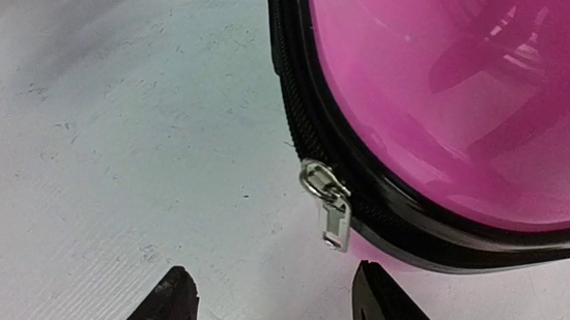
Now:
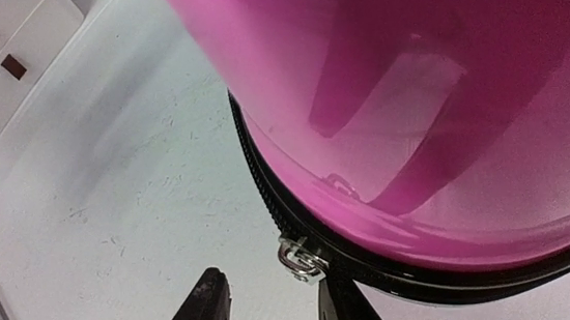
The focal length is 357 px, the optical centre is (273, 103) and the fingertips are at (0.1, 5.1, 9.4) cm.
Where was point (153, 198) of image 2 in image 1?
[122, 96]
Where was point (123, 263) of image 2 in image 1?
[72, 151]
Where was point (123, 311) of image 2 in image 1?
[58, 198]
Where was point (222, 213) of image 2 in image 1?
[187, 129]
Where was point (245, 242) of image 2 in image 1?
[202, 163]
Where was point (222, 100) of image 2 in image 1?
[218, 26]
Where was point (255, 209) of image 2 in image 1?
[222, 134]
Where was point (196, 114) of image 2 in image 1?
[188, 30]
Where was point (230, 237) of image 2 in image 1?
[189, 154]
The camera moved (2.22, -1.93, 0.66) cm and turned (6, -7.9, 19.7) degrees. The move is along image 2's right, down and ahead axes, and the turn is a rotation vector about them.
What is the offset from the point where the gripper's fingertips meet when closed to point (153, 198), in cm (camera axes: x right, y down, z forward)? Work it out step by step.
In image 1: (122, 96)
Lens distortion: small
Without the rotation = (122, 96) rotated by (-6, 7.9, -19.7) degrees = (187, 174)
Disparity in x = 187 - 153 = 34 px
Pixels from centre = 187 - 273 = -86 px
Depth = (focal length * move right - pixels from centre * move ahead) / disparity = (357 * 2.22 - (-86) * 0.66) / 34 = (792.54 - (-56.76)) / 34 = 849.3 / 34 = 25.0 cm
Right of the camera: about -8.9 cm
Down from the camera: about 7.1 cm
From the fingertips = (right, down, depth) - fingertips = (-8.9, 7.1, 25.0) - (0.1, 5.1, 9.4) = (-9.0, 2.0, 15.6) cm
Would the fingertips close on that exact spot? no
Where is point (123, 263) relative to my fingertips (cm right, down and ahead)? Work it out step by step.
In image 1: (72, 151)
Lens distortion: noticeable, but triangulation still works here
Without the rotation = (72, 151) rotated by (-6, 7.9, -19.7) degrees = (160, 240)
Disparity in x = 160 - 123 = 37 px
Pixels from centre = 160 - 273 = -113 px
Depth = (focal length * move right - pixels from centre * move ahead) / disparity = (357 * 2.22 - (-113) * 0.66) / 37 = (792.54 - (-74.58)) / 37 = 867.12 / 37 = 23.4 cm
Right of the camera: about -11.3 cm
Down from the camera: about 12.0 cm
From the fingertips = (right, down, depth) - fingertips = (-11.3, 12.0, 23.4) - (0.1, 5.1, 9.4) = (-11.4, 6.9, 14.0) cm
Would the fingertips close on that exact spot? no
